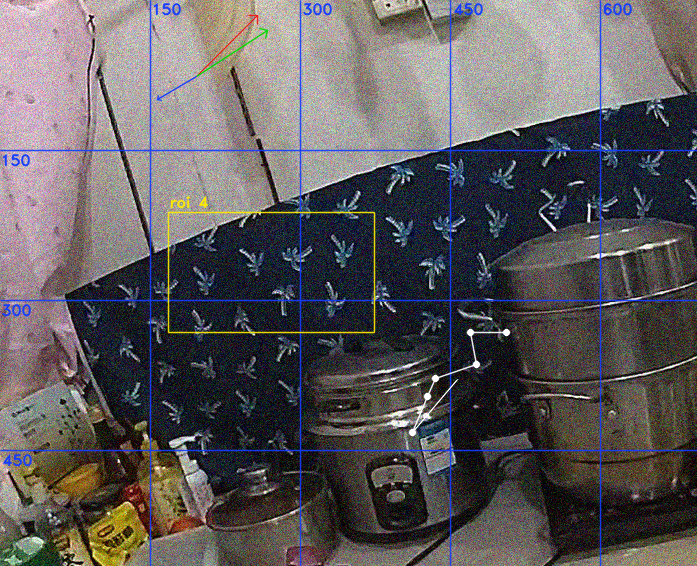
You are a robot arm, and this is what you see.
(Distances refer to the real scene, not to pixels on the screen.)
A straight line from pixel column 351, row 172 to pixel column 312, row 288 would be 24.1 centimetres long.
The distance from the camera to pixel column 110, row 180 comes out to 125.8 centimetres.
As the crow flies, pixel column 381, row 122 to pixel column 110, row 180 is 57.2 centimetres.
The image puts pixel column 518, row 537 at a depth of 76.2 centimetres.
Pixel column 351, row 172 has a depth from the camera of 116.9 centimetres.
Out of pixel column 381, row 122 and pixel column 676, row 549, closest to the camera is pixel column 676, row 549.
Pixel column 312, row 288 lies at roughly 109.5 centimetres from the camera.
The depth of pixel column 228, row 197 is 121.7 centimetres.
